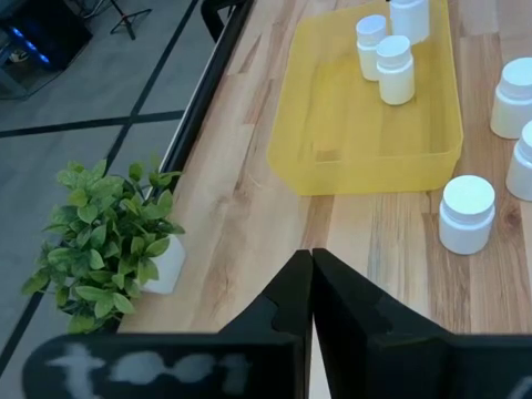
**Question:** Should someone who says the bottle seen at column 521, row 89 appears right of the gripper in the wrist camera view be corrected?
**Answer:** No.

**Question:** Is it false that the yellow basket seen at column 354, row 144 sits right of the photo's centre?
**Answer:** No.

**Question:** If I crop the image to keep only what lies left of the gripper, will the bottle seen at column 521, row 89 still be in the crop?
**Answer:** No.

